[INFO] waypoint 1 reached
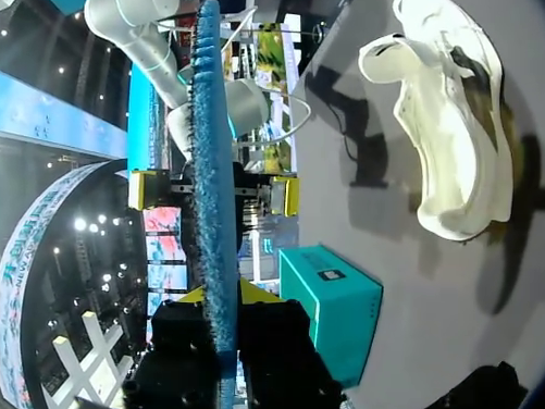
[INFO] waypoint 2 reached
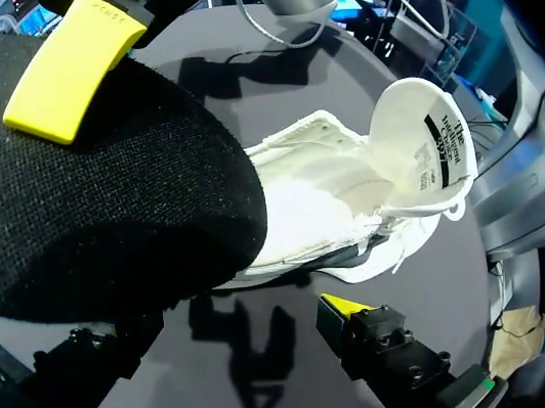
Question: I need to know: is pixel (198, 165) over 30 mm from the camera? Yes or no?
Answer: Yes.

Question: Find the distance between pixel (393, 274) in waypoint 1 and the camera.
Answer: Approximately 370 mm.

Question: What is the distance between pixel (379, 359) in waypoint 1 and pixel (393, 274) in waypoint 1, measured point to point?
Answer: Approximately 197 mm.

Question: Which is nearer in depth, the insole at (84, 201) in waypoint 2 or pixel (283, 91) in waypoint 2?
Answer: The insole at (84, 201) in waypoint 2.

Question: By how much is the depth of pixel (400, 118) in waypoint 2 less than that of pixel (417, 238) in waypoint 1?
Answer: 219 mm.

